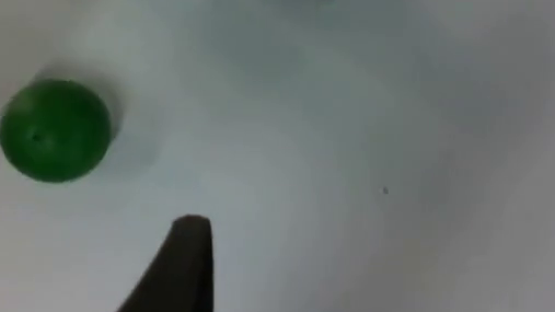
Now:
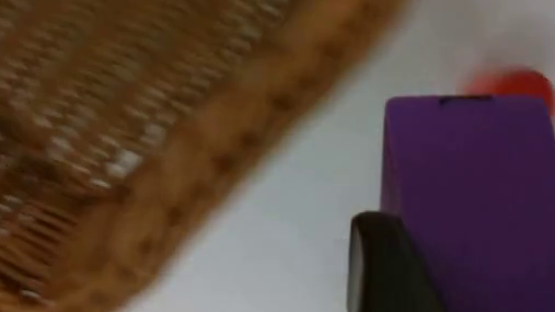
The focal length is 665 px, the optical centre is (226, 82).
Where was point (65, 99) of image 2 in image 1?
out of view
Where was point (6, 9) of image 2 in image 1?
out of view
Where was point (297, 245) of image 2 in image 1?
out of view
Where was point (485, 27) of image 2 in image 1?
out of view
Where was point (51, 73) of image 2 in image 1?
out of view
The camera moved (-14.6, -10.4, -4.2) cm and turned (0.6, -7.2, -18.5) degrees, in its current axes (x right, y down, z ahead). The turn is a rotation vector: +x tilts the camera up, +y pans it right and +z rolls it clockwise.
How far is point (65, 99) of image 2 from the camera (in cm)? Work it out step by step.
In image 1: out of view, so can't triangulate
Depth by eye ≈ 37.3 cm
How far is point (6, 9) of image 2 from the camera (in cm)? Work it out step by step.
In image 1: out of view, so can't triangulate
Depth by eye ≈ 37.9 cm
